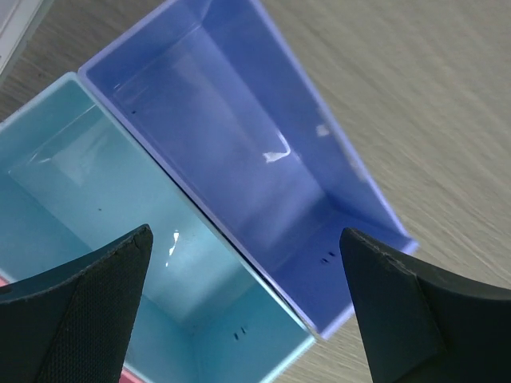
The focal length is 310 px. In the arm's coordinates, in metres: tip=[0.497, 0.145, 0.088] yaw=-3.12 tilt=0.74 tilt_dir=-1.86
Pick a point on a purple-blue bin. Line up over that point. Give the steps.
Purple-blue bin: pixel (204, 81)
Going straight down, the gripper lands at: (221, 201)
Error right in the picture ~ -0.010 m
Error up in the picture ~ 0.078 m
Picture right, in the arm's axes = (cos(yaw), sin(yaw)) = (cos(-3.12), sin(-3.12)) = (-1.000, -0.022)
Picture up, in the arm's axes = (-sin(yaw), cos(yaw)) = (0.022, -1.000)
Move = error right * picture right + error up * picture up = -0.010 * (-1.000, -0.022) + 0.078 * (0.022, -1.000) = (0.012, -0.078) m
Goal = tip + move = (0.497, 0.145) + (0.012, -0.078) = (0.509, 0.067) m
Distance to move = sqrt(0.012**2 + (-0.078)**2) = 0.079 m
Lined up before the move (within 0.02 m)? 0.079 >= 0.02, so no
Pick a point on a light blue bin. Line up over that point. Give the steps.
Light blue bin: pixel (81, 183)
Going straight down, the gripper lands at: (221, 201)
Error right in the picture ~ -0.087 m
Error up in the picture ~ 0.016 m
Picture right, in the arm's axes = (cos(yaw), sin(yaw)) = (cos(-3.12), sin(-3.12)) = (-1.000, -0.022)
Picture up, in the arm's axes = (-sin(yaw), cos(yaw)) = (0.022, -1.000)
Move = error right * picture right + error up * picture up = -0.087 * (-1.000, -0.022) + 0.016 * (0.022, -1.000) = (0.087, -0.014) m
Goal = tip + move = (0.497, 0.145) + (0.087, -0.014) = (0.584, 0.131) m
Distance to move = sqrt(0.087**2 + (-0.014)**2) = 0.088 m
Lined up before the move (within 0.02 m)? 0.088 >= 0.02, so no
